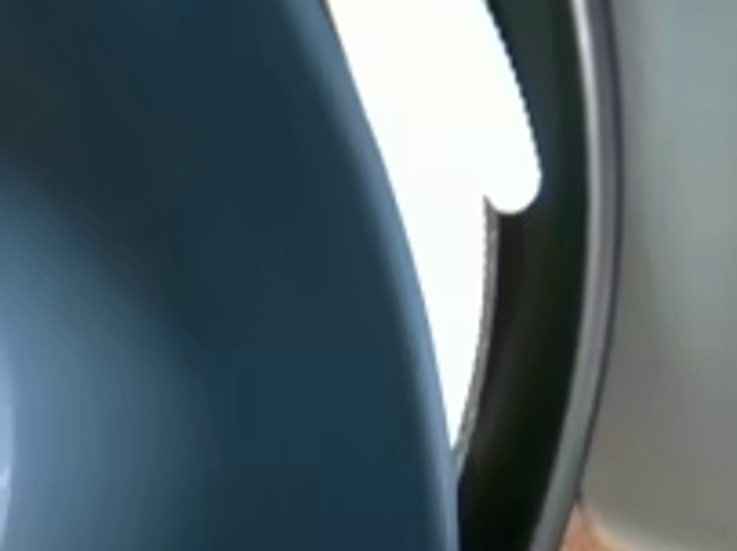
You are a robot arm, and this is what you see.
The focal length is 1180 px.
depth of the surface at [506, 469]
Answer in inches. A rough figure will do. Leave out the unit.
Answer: 10
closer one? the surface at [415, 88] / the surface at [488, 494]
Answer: surface at [415, 88]
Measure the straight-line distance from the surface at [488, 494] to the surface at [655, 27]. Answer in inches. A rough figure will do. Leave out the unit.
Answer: 4
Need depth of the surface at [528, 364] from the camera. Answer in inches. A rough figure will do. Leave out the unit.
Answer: 10
